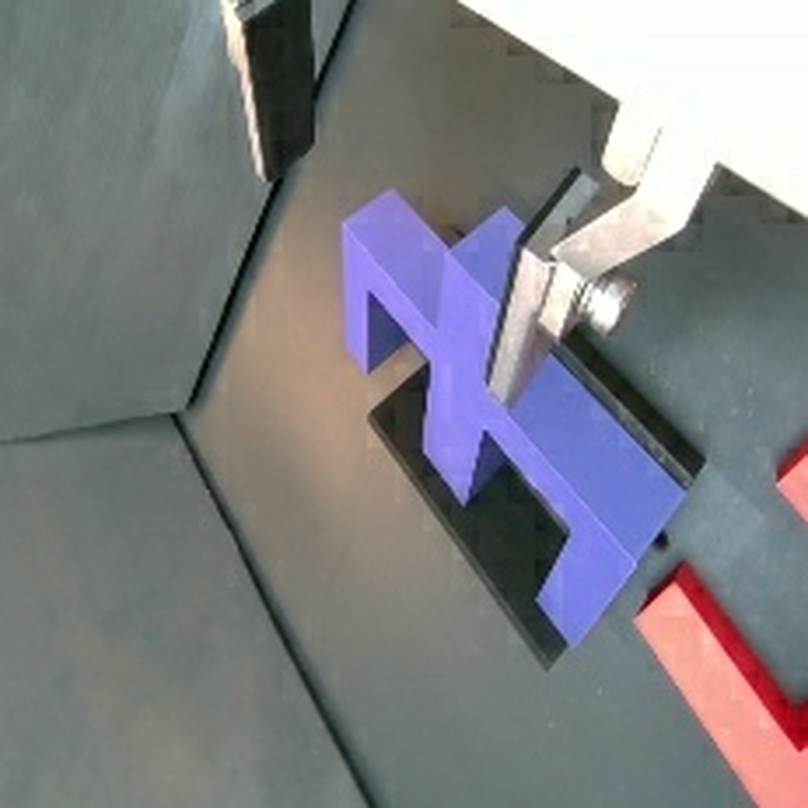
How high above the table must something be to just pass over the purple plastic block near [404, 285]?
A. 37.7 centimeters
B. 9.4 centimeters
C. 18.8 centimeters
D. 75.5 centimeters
B
